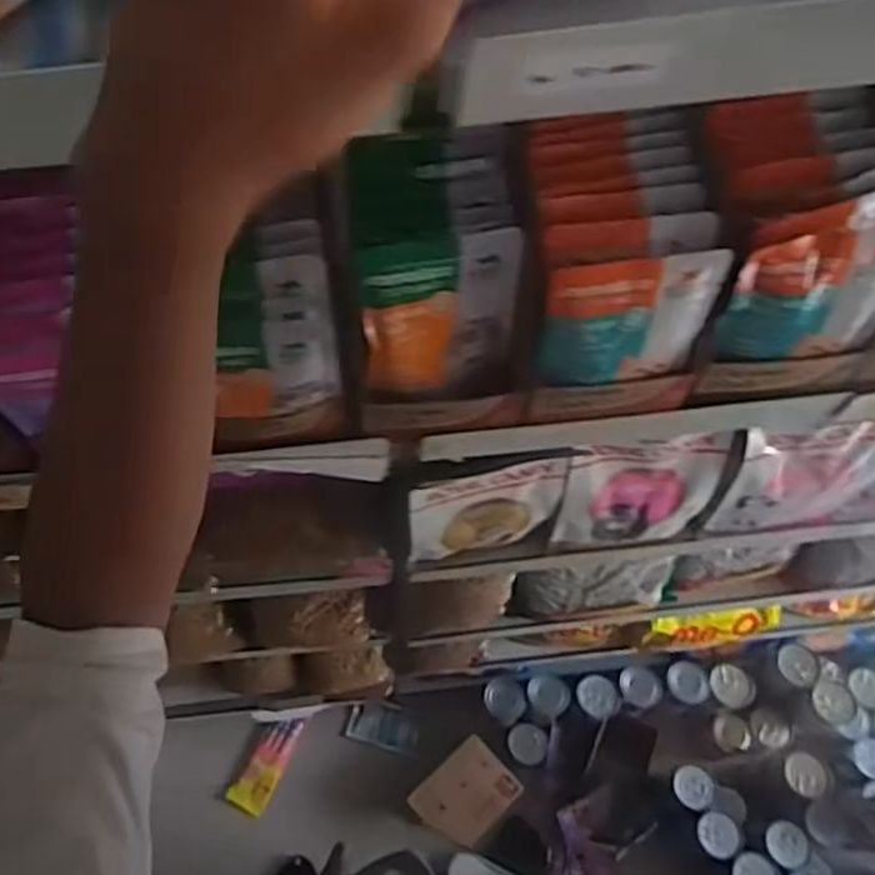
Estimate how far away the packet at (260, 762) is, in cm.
160.7
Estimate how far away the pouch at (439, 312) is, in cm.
47.2
